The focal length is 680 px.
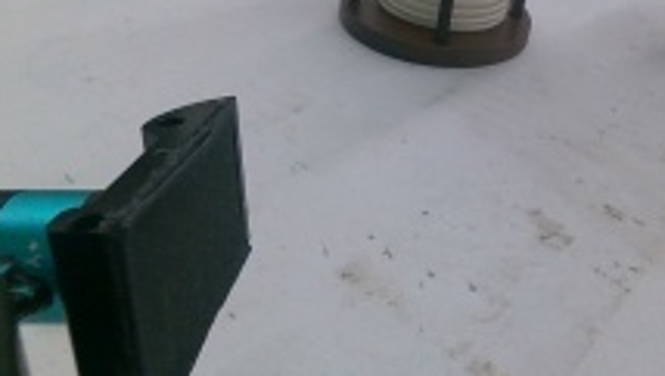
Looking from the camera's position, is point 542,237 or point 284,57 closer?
point 542,237

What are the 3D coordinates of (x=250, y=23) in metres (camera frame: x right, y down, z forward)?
(-0.043, -0.088, 0.361)

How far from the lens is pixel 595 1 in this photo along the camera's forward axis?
0.425 meters

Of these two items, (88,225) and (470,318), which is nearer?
(88,225)

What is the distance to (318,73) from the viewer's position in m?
0.321

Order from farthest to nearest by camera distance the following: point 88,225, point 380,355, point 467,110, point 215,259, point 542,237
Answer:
point 467,110 → point 542,237 → point 380,355 → point 215,259 → point 88,225

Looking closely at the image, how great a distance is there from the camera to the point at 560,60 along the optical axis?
349 millimetres

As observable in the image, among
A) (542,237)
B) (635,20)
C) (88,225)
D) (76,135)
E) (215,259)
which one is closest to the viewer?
(88,225)

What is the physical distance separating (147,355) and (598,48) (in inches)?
13.74

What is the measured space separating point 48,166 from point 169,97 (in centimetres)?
6.0

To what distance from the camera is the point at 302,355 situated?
192mm

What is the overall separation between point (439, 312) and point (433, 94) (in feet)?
0.441

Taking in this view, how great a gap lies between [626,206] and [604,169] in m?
0.024

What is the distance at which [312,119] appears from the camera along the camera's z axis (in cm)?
28.7

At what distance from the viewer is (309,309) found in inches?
8.06

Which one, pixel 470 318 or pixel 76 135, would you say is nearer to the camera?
pixel 470 318

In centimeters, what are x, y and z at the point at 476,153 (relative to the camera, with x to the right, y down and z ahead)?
(6.0, -1.4, 27.4)

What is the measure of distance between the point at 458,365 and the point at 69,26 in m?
0.259

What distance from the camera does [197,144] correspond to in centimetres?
9.1

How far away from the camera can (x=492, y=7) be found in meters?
0.338

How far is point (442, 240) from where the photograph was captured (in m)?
0.231

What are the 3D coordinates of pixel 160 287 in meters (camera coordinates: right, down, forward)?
(-0.019, 0.011, 0.080)
